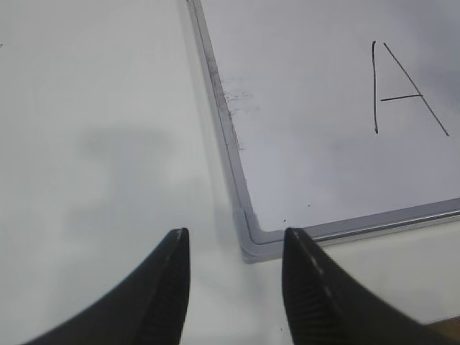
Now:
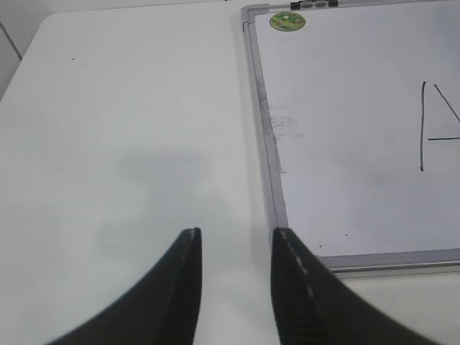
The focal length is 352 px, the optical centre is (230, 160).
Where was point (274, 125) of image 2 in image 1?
[229, 100]
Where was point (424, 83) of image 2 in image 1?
[374, 42]
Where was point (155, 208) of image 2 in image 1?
[111, 201]
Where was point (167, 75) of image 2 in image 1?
[109, 55]
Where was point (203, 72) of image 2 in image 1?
[148, 48]
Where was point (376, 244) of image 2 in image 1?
[337, 211]
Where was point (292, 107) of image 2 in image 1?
[245, 79]
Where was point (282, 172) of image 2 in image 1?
[240, 149]
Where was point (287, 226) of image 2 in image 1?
[249, 203]
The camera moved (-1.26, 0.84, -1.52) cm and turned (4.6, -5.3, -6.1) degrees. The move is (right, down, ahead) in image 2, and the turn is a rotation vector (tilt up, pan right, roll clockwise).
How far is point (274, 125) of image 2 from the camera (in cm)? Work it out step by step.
Match in image 1: (229, 100)
Lens distortion: small
Without the rotation = (229, 100) rotated by (-4.6, 5.3, 6.1) degrees = (266, 130)
Parallax in x = 266 - 274 = -8 px, too small to triangulate
Depth by eye ≈ 45.7 cm
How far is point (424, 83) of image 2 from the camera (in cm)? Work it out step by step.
Match in image 1: (374, 42)
Lens distortion: small
Without the rotation = (374, 42) rotated by (-4.6, 5.3, 6.1) degrees = (421, 86)
Parallax in x = 421 - 424 = -3 px, too small to triangulate
Depth by eye ≈ 48.8 cm
